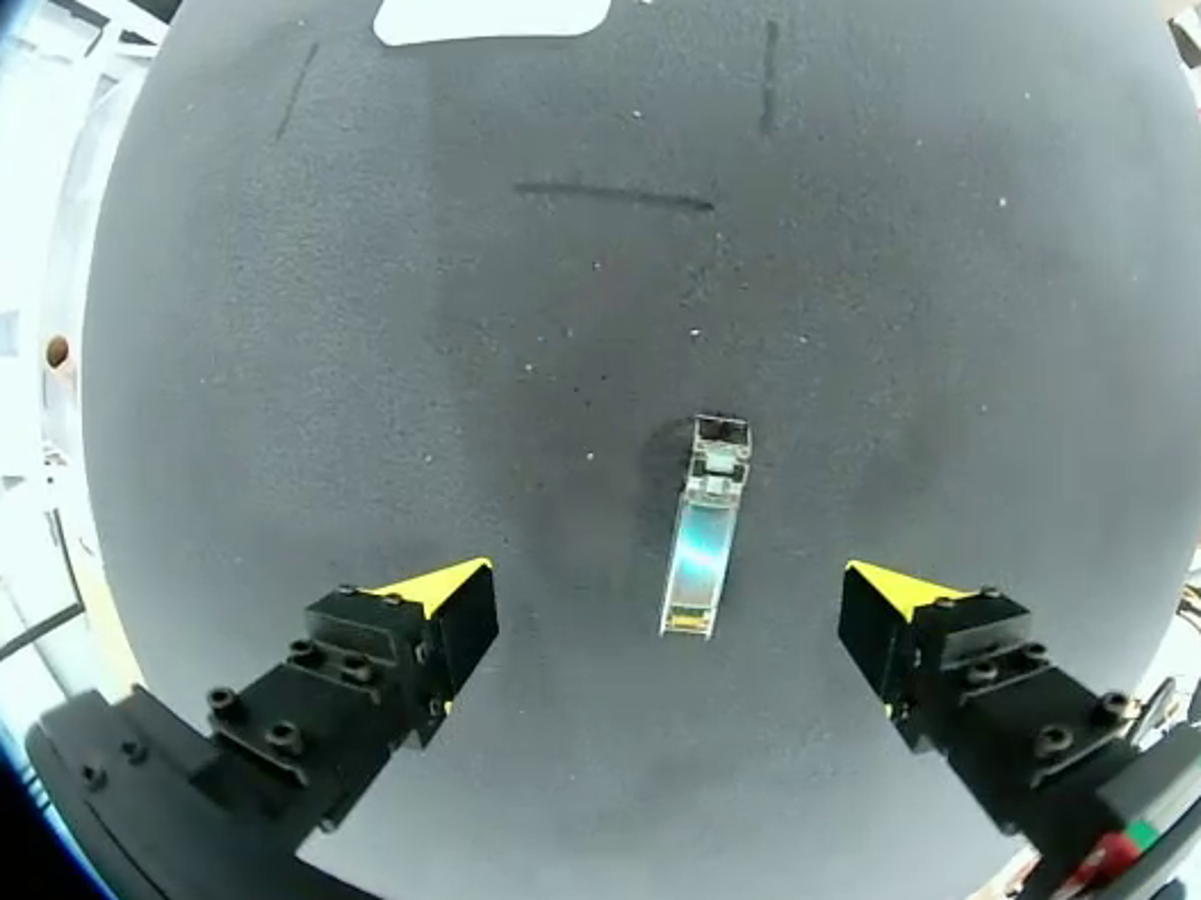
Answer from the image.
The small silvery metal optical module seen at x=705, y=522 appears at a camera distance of 11.5 centimeters.
